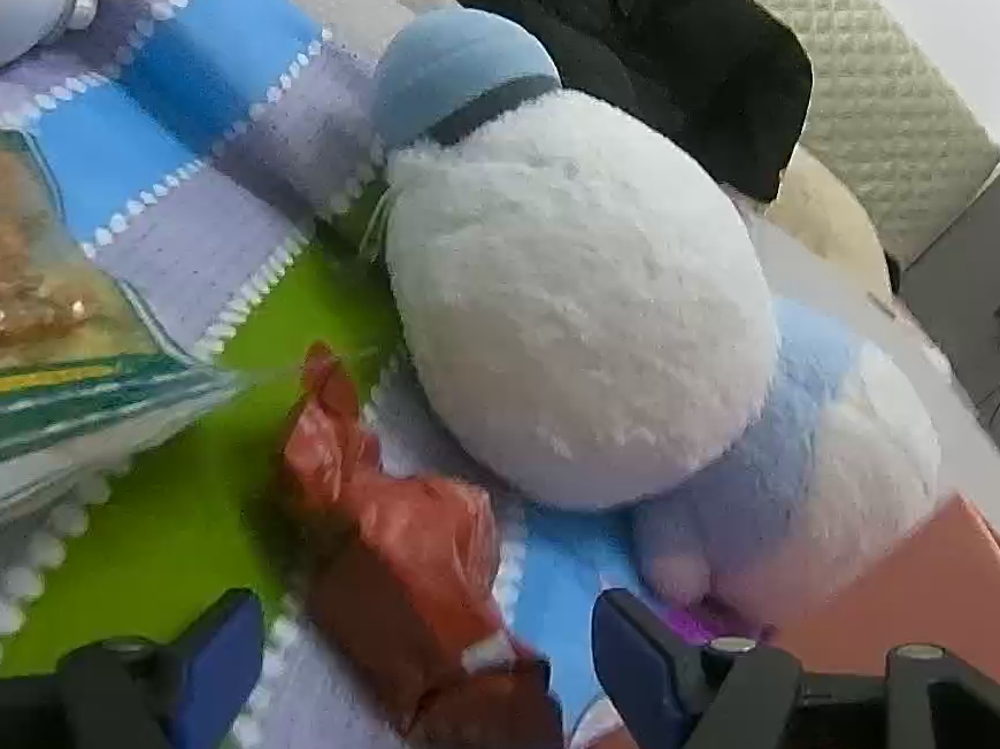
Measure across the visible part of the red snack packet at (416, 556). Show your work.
Real size: about 4.7 cm
Edge pixels: (300, 595), (496, 530)
Size in the image = sqrt((496 - 300)^2 + (595 - 530)^2) = 206 px
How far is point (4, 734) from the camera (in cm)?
8.0
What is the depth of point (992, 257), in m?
1.706
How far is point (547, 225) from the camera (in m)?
0.238
